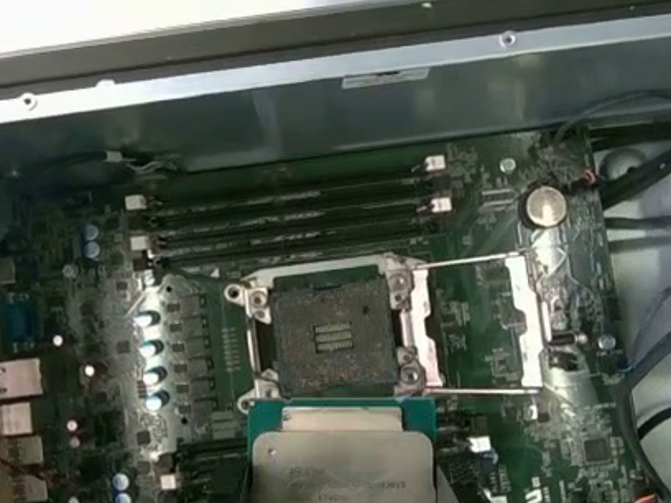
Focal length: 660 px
**Taking depth into account, what's the distance between the surface at (370,20) and the surface at (96,267)? Give it in mm. A rough figure will do. Format: JSON**
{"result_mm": 207}

**Taking depth into account, what's the distance between the surface at (393,303) and the surface at (660,101)? Give it in mm. A rough figure will do. Format: JSON**
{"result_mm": 160}

**Taking depth into account, what's the distance between the surface at (629,428) and the surface at (334,375)? Give it in mm. A rough figure will do. Format: JSON**
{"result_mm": 143}

**I'd like to know which is nearer the camera: the surface at (370,20) or the surface at (629,428). Format: JSON**
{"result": "surface at (370,20)"}

**Depth comparison between the surface at (109,104) and the surface at (334,375): which is farther? Format: JSON**
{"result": "surface at (334,375)"}

